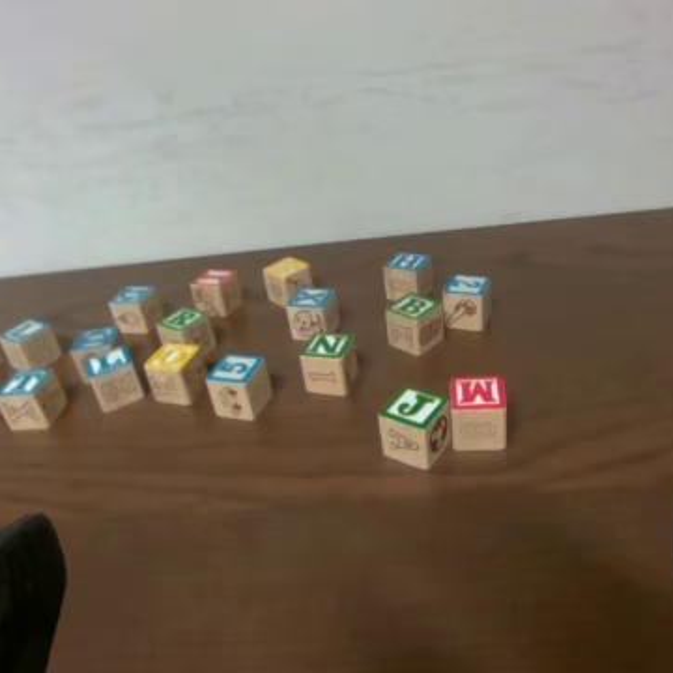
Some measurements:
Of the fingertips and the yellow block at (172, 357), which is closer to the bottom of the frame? The fingertips.
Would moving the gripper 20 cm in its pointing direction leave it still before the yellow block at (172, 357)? Yes.
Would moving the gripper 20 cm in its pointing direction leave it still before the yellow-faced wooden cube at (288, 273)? Yes.
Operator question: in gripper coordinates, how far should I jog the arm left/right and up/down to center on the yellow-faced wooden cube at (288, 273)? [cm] 5.4 left / 9.3 down
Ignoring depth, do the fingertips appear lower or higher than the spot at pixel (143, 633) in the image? Higher.
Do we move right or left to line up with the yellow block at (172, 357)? left
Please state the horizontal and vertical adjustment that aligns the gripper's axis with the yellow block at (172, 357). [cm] 12.3 left / 11.5 down
